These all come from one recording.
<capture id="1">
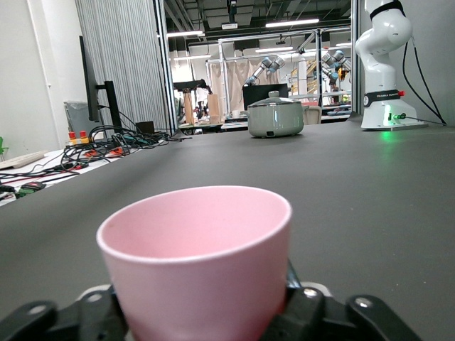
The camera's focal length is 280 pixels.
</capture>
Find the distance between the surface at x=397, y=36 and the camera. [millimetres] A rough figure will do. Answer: The z-distance from the camera to the surface at x=397, y=36 is 927 mm.
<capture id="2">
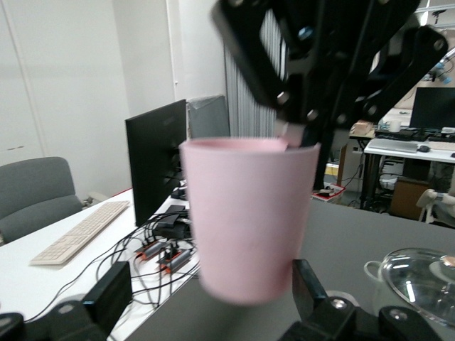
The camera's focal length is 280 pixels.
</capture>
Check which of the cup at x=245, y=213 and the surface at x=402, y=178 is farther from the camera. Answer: Of the two, the cup at x=245, y=213 and the surface at x=402, y=178, the farther is the surface at x=402, y=178.
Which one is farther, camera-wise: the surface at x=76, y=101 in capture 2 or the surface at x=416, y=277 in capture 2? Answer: Between the surface at x=76, y=101 in capture 2 and the surface at x=416, y=277 in capture 2, the greater distance from the camera belongs to the surface at x=76, y=101 in capture 2.
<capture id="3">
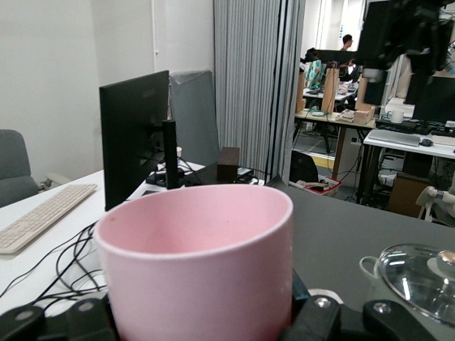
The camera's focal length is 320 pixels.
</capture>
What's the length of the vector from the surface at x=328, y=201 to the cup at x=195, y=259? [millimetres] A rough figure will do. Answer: The Euclidean distance from the surface at x=328, y=201 to the cup at x=195, y=259 measures 1212 mm.
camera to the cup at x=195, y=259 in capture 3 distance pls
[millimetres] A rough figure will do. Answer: The distance between the lens and the cup at x=195, y=259 in capture 3 is 85 mm.
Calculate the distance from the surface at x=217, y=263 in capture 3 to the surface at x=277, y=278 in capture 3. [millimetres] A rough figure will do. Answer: The surface at x=217, y=263 in capture 3 and the surface at x=277, y=278 in capture 3 are 25 mm apart.
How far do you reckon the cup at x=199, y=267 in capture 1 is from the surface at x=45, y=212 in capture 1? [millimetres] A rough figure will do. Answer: The direct distance between the cup at x=199, y=267 in capture 1 and the surface at x=45, y=212 in capture 1 works out to 424 mm.
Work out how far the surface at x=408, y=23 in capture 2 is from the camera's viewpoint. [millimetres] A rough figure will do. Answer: The surface at x=408, y=23 in capture 2 sits 154 mm from the camera.
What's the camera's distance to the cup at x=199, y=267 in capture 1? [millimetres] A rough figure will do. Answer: The scene depth at the cup at x=199, y=267 in capture 1 is 85 mm.
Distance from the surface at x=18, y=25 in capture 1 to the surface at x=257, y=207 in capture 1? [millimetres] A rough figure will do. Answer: In the real scene, the surface at x=257, y=207 in capture 1 and the surface at x=18, y=25 in capture 1 are separated by 3001 mm, point to point.
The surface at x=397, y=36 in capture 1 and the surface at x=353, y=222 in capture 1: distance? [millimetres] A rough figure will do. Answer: As the crow flies, the surface at x=397, y=36 in capture 1 to the surface at x=353, y=222 in capture 1 is 942 mm.
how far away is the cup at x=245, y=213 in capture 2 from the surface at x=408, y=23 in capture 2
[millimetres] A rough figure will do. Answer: The direct distance between the surface at x=408, y=23 in capture 2 and the cup at x=245, y=213 in capture 2 works out to 141 mm.
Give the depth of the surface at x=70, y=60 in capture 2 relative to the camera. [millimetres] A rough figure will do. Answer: From the lens, the surface at x=70, y=60 in capture 2 is about 2109 mm away.
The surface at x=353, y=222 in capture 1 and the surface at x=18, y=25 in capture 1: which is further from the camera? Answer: Looking at the surface at x=353, y=222 in capture 1 and the surface at x=18, y=25 in capture 1, the one further back is the surface at x=18, y=25 in capture 1.
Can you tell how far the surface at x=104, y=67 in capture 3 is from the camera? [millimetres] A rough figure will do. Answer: The distance between the lens and the surface at x=104, y=67 in capture 3 is 2510 mm.
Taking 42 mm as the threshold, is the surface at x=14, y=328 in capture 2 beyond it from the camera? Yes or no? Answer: Yes
